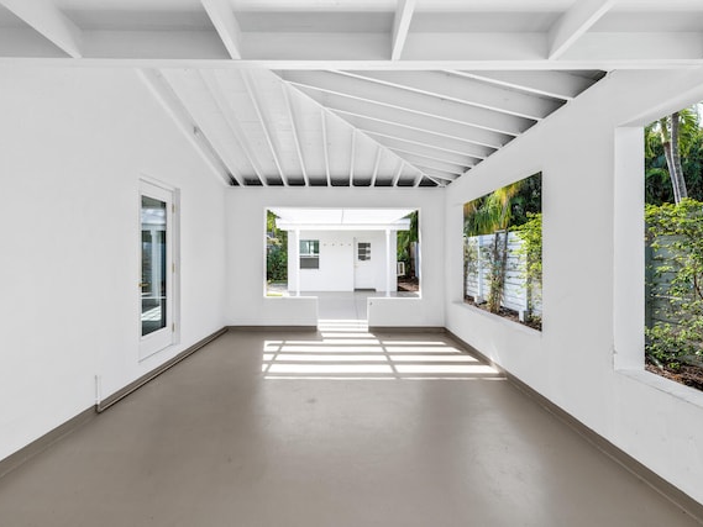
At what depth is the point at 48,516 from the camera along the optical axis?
2.30 m

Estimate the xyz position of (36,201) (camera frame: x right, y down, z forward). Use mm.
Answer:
(-2461, -483, 2988)

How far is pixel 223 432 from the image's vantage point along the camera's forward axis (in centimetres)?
343

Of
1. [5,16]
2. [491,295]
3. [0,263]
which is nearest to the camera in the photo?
[5,16]

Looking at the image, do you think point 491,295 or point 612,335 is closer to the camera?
point 612,335

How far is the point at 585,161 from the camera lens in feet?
11.4

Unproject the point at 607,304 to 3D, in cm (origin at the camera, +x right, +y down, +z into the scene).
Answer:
(203, 32, 316)

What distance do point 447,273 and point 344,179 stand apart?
2813 mm

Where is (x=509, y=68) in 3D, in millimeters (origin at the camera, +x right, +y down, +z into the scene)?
(969, -1199, 2430)

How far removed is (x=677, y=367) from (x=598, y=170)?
1778 mm

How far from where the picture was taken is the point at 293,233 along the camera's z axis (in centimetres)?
1371

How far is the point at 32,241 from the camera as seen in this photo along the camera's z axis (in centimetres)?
295

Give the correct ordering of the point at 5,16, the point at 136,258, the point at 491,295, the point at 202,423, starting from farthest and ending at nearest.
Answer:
the point at 491,295
the point at 136,258
the point at 202,423
the point at 5,16

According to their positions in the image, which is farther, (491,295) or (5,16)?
(491,295)

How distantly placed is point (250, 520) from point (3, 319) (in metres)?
2.21

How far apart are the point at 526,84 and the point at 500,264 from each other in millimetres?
3889

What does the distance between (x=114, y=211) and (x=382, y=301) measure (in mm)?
5279

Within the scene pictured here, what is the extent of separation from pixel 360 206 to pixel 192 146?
3419 mm

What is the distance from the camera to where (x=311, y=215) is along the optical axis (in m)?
10.4

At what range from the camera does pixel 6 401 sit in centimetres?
272

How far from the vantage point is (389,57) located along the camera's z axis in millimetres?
2302

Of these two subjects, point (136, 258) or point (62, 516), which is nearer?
point (62, 516)

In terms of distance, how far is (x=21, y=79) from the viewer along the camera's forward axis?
2.89 m
